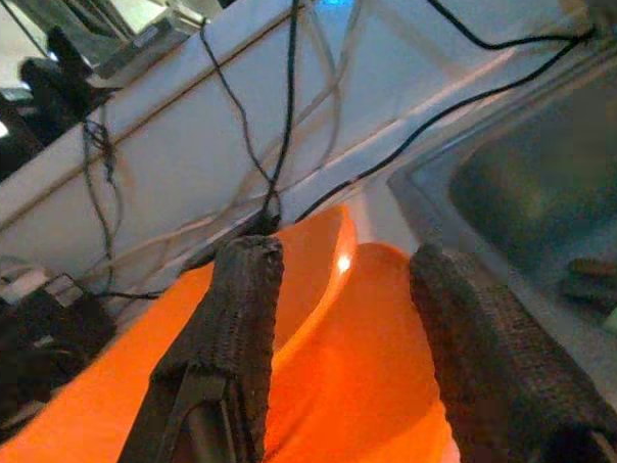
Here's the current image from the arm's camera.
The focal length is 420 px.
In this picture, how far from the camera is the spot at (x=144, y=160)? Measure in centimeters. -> 50.6
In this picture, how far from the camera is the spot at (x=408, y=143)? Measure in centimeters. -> 48.3
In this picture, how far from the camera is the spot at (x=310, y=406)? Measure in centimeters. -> 19.7
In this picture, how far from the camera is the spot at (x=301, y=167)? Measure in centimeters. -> 51.2
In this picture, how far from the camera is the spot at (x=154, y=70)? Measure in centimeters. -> 45.5
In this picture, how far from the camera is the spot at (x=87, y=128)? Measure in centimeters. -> 47.0
